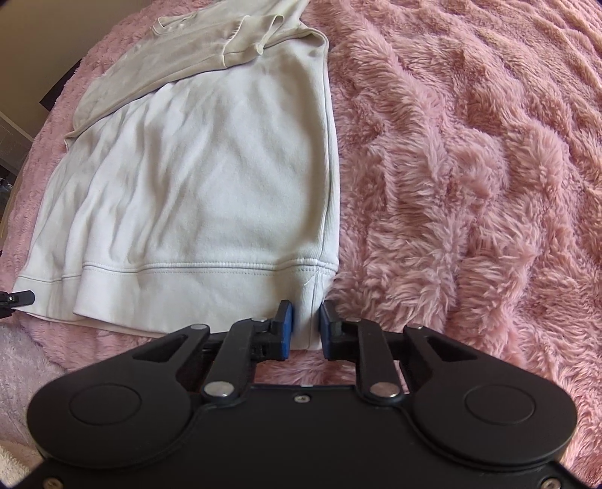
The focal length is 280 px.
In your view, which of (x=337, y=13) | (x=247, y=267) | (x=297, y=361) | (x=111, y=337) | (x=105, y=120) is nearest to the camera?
(x=297, y=361)

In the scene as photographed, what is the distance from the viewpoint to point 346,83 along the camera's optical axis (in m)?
0.217

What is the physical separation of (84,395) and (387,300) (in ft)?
0.456

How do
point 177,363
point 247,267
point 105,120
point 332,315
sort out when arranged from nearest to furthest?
point 177,363, point 332,315, point 247,267, point 105,120

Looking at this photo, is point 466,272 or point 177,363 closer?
point 177,363

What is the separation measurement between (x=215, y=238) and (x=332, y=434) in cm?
16.3

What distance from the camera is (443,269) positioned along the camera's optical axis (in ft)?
0.448

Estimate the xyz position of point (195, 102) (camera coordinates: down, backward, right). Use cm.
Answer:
(-15.2, -26.0, -11.6)

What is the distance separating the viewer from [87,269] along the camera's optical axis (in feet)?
0.664

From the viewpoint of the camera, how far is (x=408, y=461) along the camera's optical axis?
0.035 m

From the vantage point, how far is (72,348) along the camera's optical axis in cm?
21.6

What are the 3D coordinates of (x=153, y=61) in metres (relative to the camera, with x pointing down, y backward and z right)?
(-0.300, -0.344, -0.247)

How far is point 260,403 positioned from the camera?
0.173ft

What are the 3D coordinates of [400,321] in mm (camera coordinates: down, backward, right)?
(41, -136, 51)

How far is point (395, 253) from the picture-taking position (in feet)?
0.501

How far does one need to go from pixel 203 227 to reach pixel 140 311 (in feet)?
0.288

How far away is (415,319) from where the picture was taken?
133mm

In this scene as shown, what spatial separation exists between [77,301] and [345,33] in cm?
38.3

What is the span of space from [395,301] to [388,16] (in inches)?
12.45

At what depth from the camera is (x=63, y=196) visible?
28.6 cm

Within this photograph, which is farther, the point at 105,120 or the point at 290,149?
the point at 105,120

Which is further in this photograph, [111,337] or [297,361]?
[111,337]
